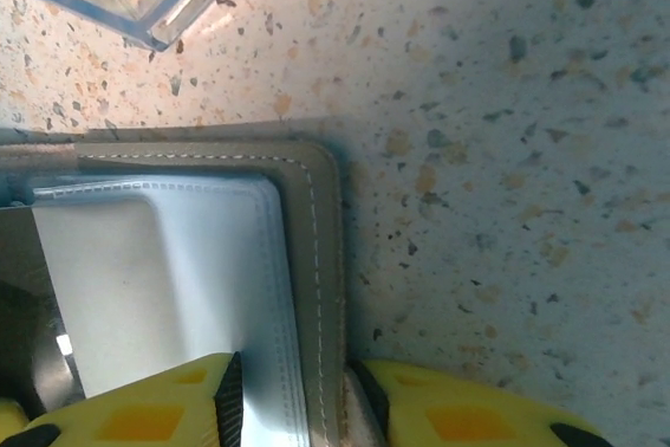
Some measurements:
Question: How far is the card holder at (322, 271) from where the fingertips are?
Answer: Something like 0.026 m.

